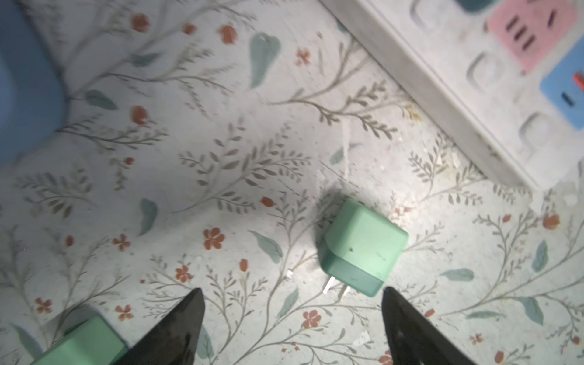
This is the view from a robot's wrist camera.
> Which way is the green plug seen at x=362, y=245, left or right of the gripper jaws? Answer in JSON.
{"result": "right"}
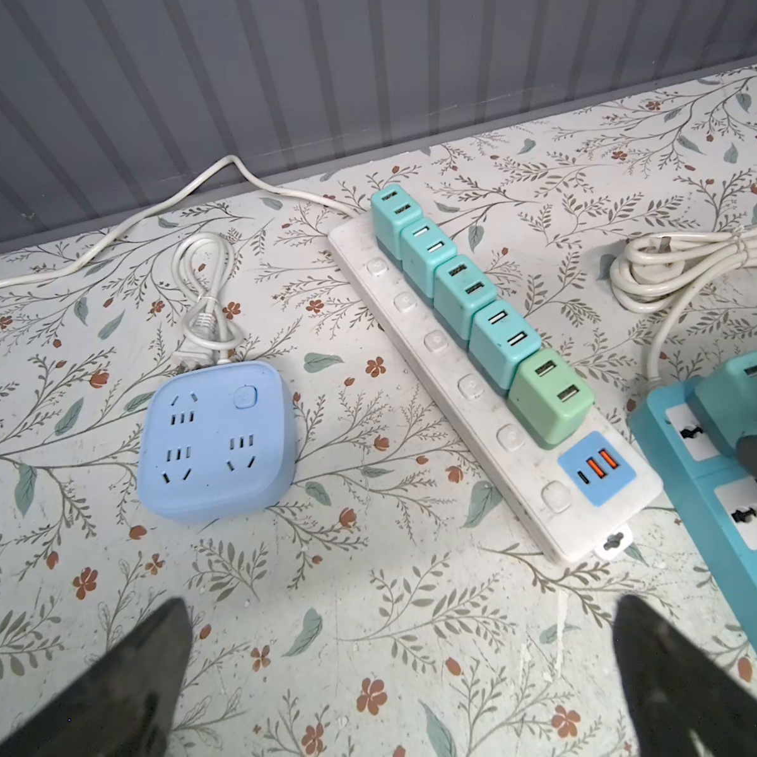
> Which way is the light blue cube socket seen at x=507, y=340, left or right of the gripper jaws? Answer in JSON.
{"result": "right"}
